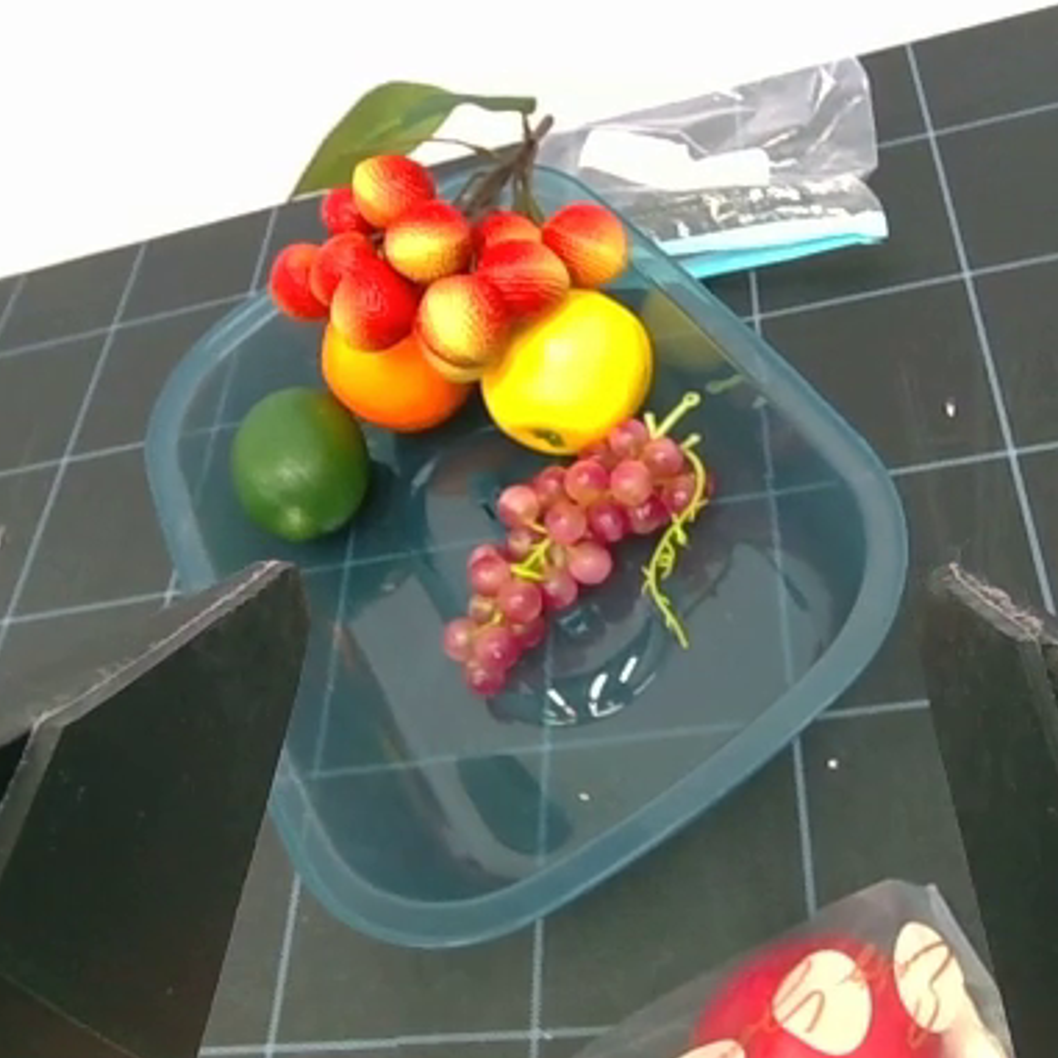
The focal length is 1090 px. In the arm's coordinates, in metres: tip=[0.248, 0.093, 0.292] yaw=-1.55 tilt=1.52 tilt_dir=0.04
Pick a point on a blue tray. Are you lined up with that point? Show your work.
Blue tray: at (445, 817)
Spot straight below the gripper: (844, 949)
Gap right in the image ≈ -0.167 m
Gap up in the image ≈ 0.078 m
Image right, in the arm's axes = (cos(yaw), sin(yaw)) = (cos(-1.55), sin(-1.55)) = (0.021, -1.000)
Image up, in the arm's axes = (-sin(yaw), cos(yaw)) = (1.000, 0.021)
Move = gap right * image right + gap up * image up = -0.167 * (0.021, -1.000) + 0.078 * (1.000, 0.021) = (0.074, 0.169) m
New position = tip + move = (0.248, 0.093) + (0.074, 0.169) = (0.322, 0.262) m
Distance to move = sqrt(0.074^2 + 0.169^2) = 0.184 m
Lined up (within 0.02 m)? 0.184 >= 0.02, so no
